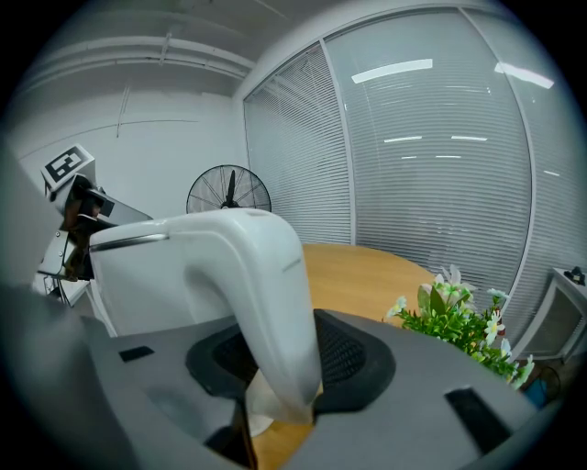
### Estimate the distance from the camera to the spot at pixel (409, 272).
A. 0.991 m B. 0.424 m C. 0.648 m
B

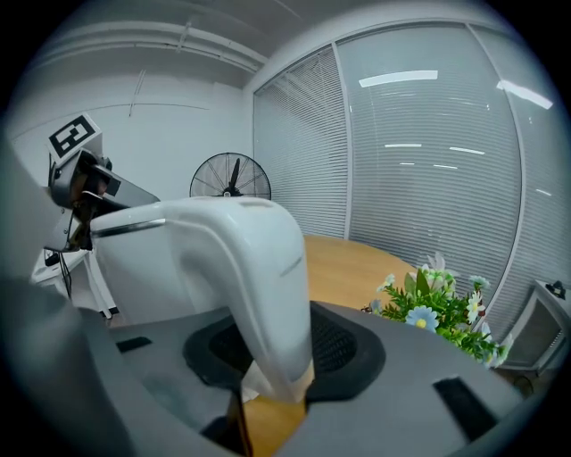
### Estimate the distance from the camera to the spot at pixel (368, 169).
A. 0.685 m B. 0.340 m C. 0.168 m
A

